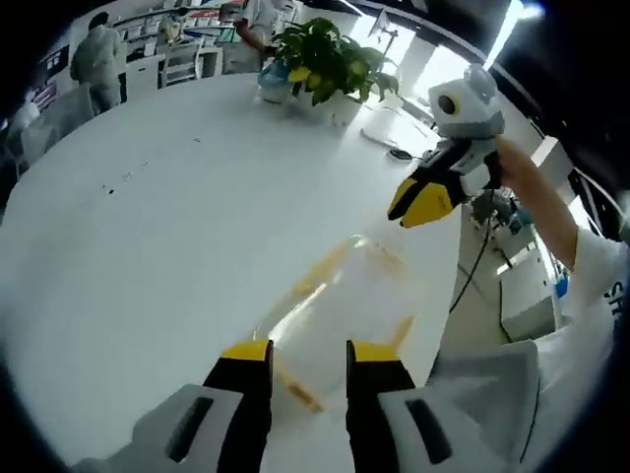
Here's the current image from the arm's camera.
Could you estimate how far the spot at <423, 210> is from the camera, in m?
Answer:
Depth: 0.146 m.
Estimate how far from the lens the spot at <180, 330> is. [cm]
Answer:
The spot at <180, 330> sits about 18.5 cm away.
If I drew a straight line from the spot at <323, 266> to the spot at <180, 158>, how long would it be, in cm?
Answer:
I get 34.1 cm.
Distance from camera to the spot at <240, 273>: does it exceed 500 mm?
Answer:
no
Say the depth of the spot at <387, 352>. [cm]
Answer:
9.1 cm or so.
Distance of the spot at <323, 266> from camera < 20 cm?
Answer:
no
